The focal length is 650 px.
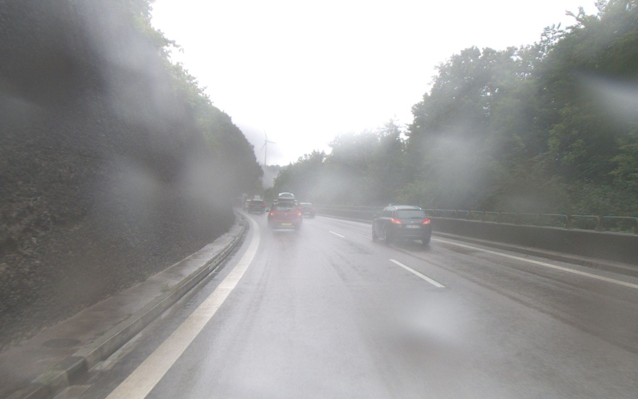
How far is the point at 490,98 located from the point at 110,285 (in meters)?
56.2

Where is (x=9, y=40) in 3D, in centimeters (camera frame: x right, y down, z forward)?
(-375, -183, 797)

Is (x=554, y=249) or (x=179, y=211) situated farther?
(x=554, y=249)

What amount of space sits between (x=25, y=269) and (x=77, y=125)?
3440mm

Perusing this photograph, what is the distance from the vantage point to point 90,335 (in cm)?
692

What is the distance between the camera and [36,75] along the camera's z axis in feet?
28.4

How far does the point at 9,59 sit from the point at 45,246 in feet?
7.41

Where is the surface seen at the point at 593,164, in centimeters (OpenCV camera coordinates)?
(1884, -229, 4418)

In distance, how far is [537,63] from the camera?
47.9 metres

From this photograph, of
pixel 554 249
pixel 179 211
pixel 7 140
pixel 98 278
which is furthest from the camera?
pixel 554 249

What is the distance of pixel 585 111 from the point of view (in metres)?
43.5

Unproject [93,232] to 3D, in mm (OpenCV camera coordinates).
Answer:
(-3203, 447, 9321)

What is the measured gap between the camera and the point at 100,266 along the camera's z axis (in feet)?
30.3

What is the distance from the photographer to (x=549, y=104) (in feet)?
171

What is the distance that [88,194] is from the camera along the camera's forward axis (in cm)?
946

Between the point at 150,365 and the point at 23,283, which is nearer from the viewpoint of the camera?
the point at 150,365

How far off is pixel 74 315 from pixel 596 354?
232 inches

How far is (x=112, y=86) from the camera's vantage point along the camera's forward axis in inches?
505

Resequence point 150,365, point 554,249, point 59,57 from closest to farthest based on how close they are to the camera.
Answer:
point 150,365 < point 59,57 < point 554,249

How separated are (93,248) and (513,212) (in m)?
34.6

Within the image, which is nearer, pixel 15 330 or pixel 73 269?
pixel 15 330

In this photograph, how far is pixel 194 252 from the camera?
679 inches

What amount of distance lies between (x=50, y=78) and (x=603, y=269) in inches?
511
